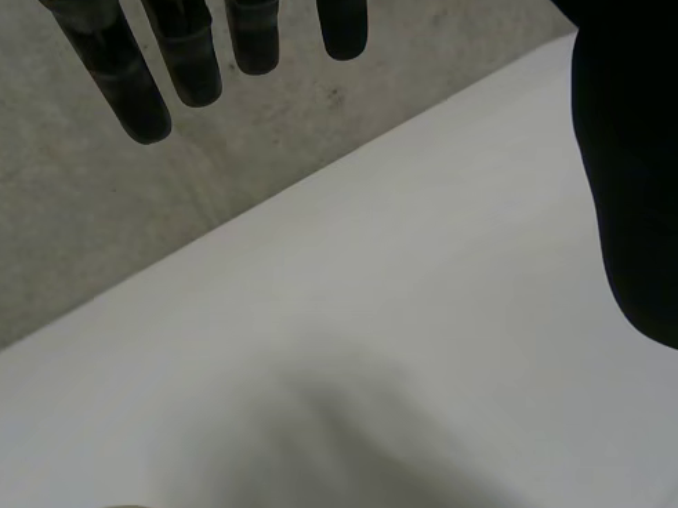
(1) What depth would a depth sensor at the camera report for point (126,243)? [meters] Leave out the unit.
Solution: 0.608
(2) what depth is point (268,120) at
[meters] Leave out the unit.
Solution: 0.652
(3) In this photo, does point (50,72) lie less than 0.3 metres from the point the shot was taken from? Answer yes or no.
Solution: no
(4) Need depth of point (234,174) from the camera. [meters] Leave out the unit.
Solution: 0.645
